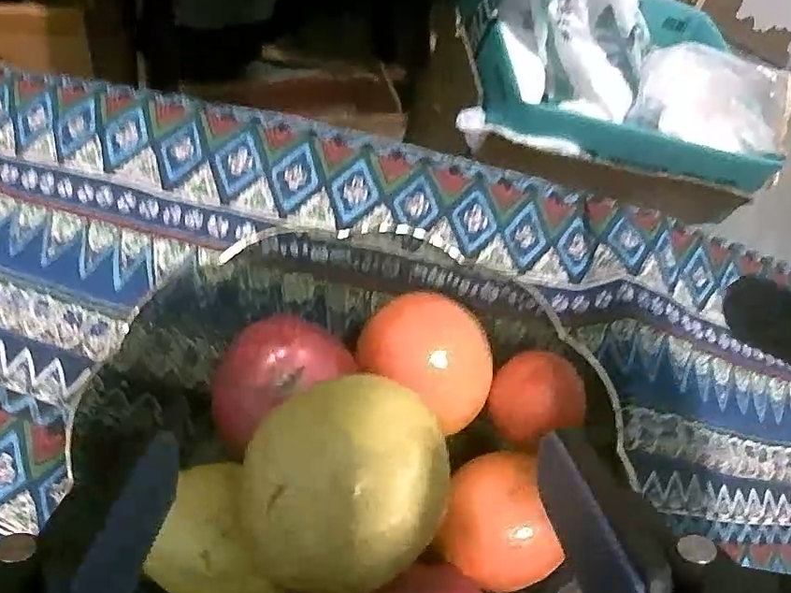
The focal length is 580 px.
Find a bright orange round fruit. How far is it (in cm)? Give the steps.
Position in the image: (423, 341)
Opposite edges: (378, 312), (487, 395)
Size in pixels = √((487 - 378)² + (395 - 312)²) = 137 px
True size ≈ 6.1 cm
Depth = focal length × true size / size in pixels = 580 × 6.1 / 137 = 25.8 cm
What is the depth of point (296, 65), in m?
0.753
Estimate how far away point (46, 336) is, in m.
0.275
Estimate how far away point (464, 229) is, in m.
0.339
